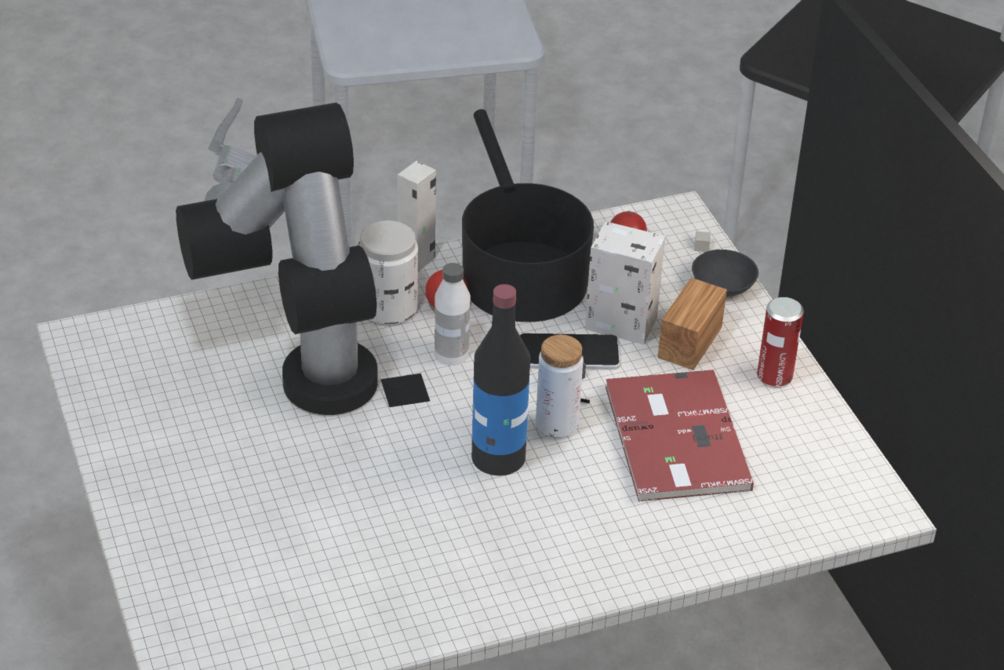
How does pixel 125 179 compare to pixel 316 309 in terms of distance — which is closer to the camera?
pixel 316 309

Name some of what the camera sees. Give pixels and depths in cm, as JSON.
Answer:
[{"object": "tile", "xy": [405, 390], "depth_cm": 300.2}, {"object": "book", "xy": [678, 435], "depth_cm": 292.6}]

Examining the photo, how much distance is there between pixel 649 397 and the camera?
298.5 cm

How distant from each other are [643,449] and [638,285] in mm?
264

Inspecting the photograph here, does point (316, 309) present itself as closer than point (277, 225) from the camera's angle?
Yes

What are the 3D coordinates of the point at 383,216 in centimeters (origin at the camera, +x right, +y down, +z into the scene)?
(-25.2, -25.2, 441.8)

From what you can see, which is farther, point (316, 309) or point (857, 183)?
point (857, 183)

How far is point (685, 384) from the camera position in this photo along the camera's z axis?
300.8 centimetres

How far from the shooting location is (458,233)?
14.378 ft

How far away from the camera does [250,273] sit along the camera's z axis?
4.26 metres

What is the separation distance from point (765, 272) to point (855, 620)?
957 millimetres

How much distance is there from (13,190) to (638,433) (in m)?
2.02

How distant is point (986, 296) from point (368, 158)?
6.330 ft

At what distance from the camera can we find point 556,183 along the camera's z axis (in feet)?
14.85

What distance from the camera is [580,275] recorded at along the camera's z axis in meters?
3.12

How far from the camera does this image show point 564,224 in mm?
3222

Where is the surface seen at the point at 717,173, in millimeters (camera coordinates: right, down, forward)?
(475, -356, 4570)

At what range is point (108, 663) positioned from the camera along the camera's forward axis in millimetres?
3472
